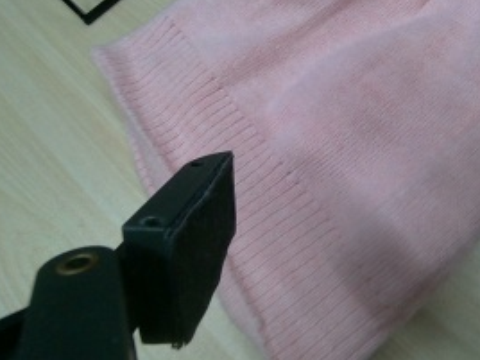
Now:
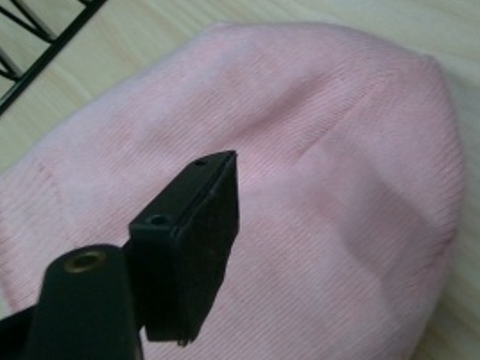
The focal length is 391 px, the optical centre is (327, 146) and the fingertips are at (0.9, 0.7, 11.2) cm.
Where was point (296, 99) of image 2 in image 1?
out of view
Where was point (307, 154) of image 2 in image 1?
[430, 2]
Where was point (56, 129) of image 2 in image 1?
out of view
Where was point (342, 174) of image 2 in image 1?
[460, 17]
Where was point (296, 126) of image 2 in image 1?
out of view
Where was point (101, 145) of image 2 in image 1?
out of view
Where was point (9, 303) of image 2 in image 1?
[143, 128]
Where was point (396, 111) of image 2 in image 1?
out of view
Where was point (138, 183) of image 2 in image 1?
[272, 31]
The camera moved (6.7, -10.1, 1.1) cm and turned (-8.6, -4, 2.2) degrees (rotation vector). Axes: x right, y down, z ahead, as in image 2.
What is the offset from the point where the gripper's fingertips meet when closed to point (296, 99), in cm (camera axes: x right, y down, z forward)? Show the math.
Same point in image 1: out of view, so can't triangulate
Depth by eye ≈ 15.4 cm
Right of the camera = (x − centre x) × depth / focal length = (296 − 327) × 15.4 / 391 = -1.2 cm
Down from the camera = (y − centre y) × depth / focal length = (99 − 146) × 15.4 / 391 = -1.9 cm
From the fingertips = (right, down, depth) − fingertips = (-1.2, -1.9, 15.4) − (0.9, 0.7, 11.2) = (-2.1, -2.6, 4.2) cm
Between the fingers? no
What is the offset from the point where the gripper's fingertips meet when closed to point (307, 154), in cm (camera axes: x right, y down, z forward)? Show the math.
Same point in image 1: (430, 2)
Lens distortion: small
With the camera's turn undone = (430, 2) rotated by (8.6, 4, -2.2) degrees = (461, -78)
Disparity in y = -78 − 154 = -232 px
Pixels from centre = -78 − 146 = -224 px
Depth = (focal length × move down − pixels from centre × move ahead) / disparity = (391 × (-10.1) − (-224) × 1.1) / (-232) = (-3949.1 − (-246.4)) / (-232) = -3702.7 / (-232) = 16.0 cm
Right of the camera = (x − centre x) × depth / focal length = (307 − 327) × 16.0 / 391 = -0.8 cm
Down from the camera = (y − centre y) × depth / focal length = (154 − 146) × 16.0 / 391 = 0.3 cm
From the fingertips = (right, down, depth) − fingertips = (-0.8, 0.3, 16.0) − (0.9, 0.7, 11.2) = (-1.7, -0.4, 4.8) cm
Between the fingers? no
